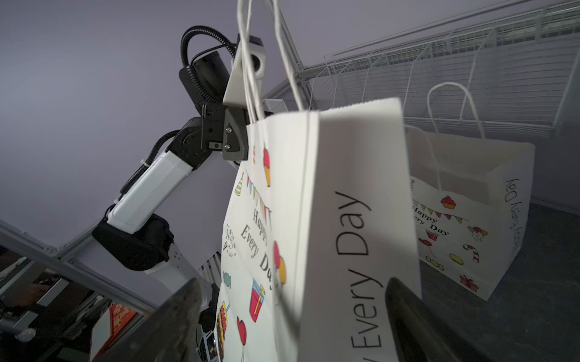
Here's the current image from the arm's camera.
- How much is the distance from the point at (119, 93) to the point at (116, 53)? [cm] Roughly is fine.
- 10 cm
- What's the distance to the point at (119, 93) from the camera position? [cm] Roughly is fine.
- 60 cm
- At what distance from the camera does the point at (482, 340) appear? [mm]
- 371 mm
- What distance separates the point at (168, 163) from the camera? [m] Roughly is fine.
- 0.32 m
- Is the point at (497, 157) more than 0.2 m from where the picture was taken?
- Yes
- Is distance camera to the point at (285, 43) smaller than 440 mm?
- No
